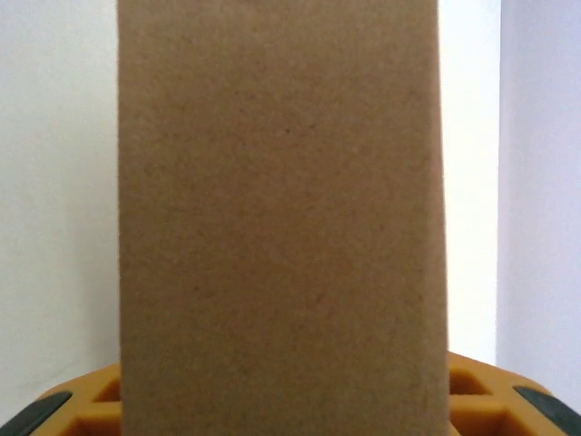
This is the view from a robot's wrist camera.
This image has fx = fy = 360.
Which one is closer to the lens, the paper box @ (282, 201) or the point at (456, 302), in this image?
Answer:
The paper box @ (282, 201)
